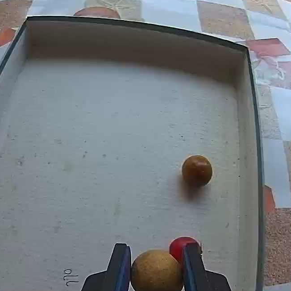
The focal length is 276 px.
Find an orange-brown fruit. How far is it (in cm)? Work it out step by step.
Location: (197, 171)
Opposite edges: (197, 155), (197, 189)
Size in the image = 189 - 155 = 34 px
Actual size ~ 2.5 cm
Depth = focal length * actual size / size in the image = 276 * 2.5 / 34 = 20.3 cm
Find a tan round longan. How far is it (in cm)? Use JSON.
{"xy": [156, 275], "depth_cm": 11.4}
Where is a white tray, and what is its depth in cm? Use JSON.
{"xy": [47, 152], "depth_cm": 19.9}
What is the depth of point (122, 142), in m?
0.209
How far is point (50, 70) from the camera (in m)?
0.223
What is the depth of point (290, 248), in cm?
20.7
